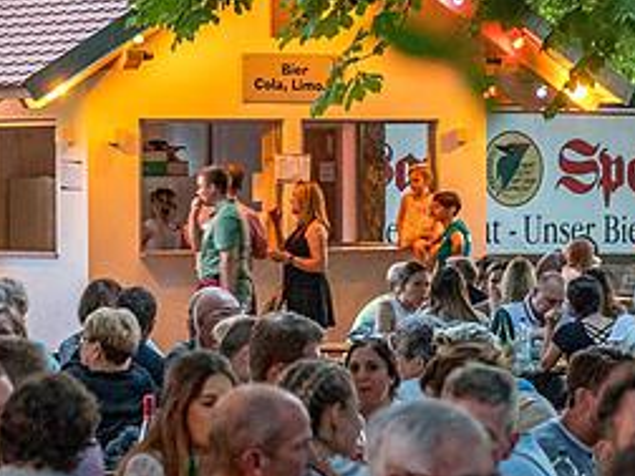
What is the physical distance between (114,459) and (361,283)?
51.5 feet

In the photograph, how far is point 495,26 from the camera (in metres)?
3.07

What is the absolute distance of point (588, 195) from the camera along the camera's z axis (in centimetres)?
2948

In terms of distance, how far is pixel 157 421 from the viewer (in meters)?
9.33

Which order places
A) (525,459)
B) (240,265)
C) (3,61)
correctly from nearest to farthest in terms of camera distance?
(525,459) < (240,265) < (3,61)

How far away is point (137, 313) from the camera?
15.5m

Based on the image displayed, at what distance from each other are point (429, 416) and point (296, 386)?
10.4 feet

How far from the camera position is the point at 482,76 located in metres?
2.82

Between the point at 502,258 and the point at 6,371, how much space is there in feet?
60.5

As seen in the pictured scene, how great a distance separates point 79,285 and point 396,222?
309 cm

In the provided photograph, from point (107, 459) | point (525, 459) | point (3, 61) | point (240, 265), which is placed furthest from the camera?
point (3, 61)

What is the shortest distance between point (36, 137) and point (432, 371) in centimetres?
1848

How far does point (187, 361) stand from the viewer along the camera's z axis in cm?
914

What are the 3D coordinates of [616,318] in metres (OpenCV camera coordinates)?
(1.78, 0.48, 17.66)

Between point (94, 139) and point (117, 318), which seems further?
point (94, 139)

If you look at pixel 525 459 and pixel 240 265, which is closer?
pixel 525 459

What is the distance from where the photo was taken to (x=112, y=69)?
27.5m

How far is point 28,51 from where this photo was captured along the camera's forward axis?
87.7 feet

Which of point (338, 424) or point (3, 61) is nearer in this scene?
point (338, 424)

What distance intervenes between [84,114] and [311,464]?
19.7 metres

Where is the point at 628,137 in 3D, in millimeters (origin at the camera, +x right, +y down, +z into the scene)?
(3127, -1012, 29701)

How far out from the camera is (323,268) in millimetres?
24249

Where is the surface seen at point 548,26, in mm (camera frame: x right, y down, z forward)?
(264, -242, 3385)
